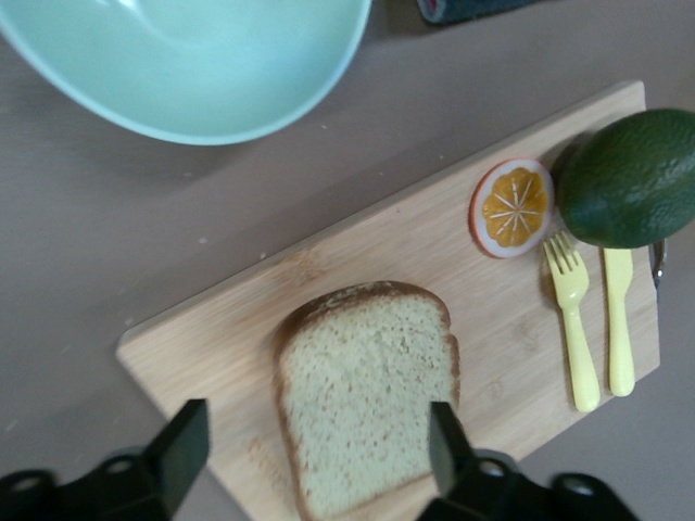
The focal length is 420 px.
**i need the depth for point [667, 291]**
Roughly 342 mm.

**In this picture, how far from the camera is point [177, 37]?**
Roughly 169 mm from the viewpoint.

**closer to camera: point [471, 201] or point [179, 151]?**
The closer one is point [179, 151].

**The wooden cutting board at [326, 266] — depth?**
Around 222 mm.

**depth of point [106, 495]**
98 mm or so.

**Length of the straight line joining the wooden cutting board at [326, 266] and point [494, 248]?**
Approximately 102 mm.

